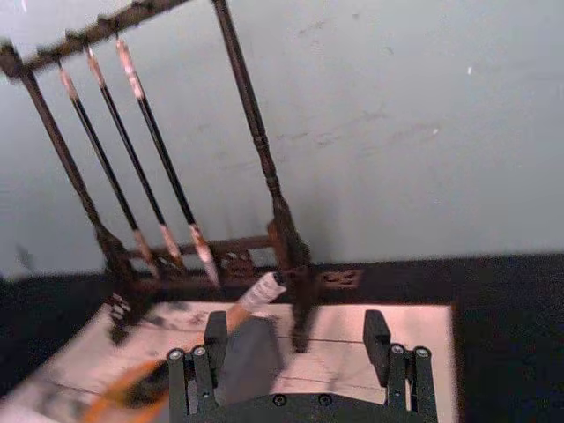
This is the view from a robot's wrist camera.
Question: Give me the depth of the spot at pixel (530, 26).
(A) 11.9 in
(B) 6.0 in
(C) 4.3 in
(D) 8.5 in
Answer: A

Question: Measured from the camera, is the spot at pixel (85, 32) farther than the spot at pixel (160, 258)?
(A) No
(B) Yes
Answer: A

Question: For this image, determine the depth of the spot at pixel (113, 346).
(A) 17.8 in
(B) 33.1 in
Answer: A

